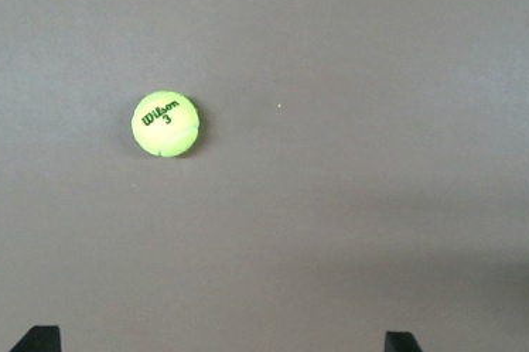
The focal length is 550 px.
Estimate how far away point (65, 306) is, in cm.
61.6
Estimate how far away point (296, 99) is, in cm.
61.0
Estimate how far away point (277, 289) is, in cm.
61.7
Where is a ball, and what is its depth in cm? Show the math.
Location: (166, 119)
Endpoints: (132, 123), (198, 123)
Apparent span = 198 - 132 = 66 px
Physical span: about 6.7 cm
Distance = focal length * physical span / apparent span = 550 * 6.7 / 66 = 55.8 cm
